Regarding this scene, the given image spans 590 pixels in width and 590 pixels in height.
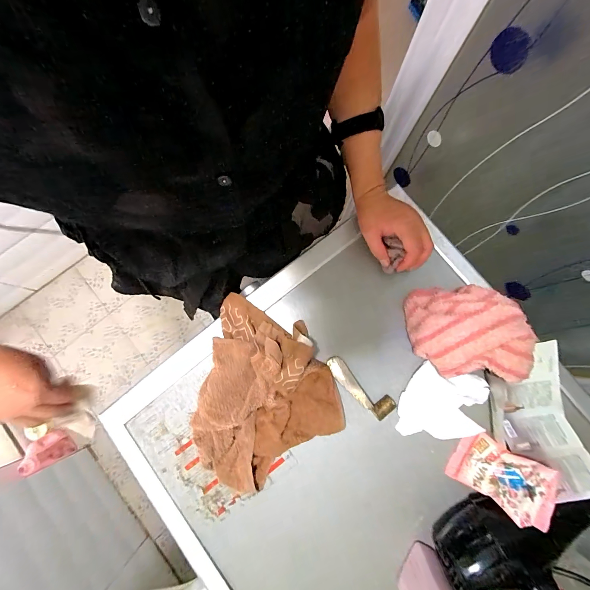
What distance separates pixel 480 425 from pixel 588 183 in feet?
1.458

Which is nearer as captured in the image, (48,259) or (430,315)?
(430,315)

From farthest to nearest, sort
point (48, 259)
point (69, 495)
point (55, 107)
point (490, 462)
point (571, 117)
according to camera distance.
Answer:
point (48, 259) > point (69, 495) > point (571, 117) > point (490, 462) > point (55, 107)

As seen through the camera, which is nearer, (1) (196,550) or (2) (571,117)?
(1) (196,550)

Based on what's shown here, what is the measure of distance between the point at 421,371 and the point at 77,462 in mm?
1406

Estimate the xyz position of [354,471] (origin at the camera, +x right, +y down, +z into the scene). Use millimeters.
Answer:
(86, 254, 417)

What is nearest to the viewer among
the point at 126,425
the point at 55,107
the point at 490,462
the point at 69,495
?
the point at 55,107

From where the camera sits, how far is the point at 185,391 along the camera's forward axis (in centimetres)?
43.4

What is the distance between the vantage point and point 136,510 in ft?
3.846

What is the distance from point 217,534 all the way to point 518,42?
80.9 centimetres

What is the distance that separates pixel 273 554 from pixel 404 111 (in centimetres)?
80.6

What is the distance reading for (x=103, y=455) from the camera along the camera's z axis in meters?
1.238

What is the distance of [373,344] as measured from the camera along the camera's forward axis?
463 millimetres

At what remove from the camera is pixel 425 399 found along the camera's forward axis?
0.405m

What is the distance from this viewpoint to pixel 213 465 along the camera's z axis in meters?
0.402

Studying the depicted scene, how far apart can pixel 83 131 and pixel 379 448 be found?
0.522 meters

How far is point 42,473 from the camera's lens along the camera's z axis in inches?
40.61

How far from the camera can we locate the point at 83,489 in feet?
3.625

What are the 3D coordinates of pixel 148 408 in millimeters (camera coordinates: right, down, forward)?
(-221, 172, 436)

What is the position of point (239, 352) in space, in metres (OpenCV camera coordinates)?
(-0.078, 0.082, 0.411)

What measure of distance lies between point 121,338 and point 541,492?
1.443 metres

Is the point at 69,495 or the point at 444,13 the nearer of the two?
the point at 444,13

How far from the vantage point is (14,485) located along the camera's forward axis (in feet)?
3.040
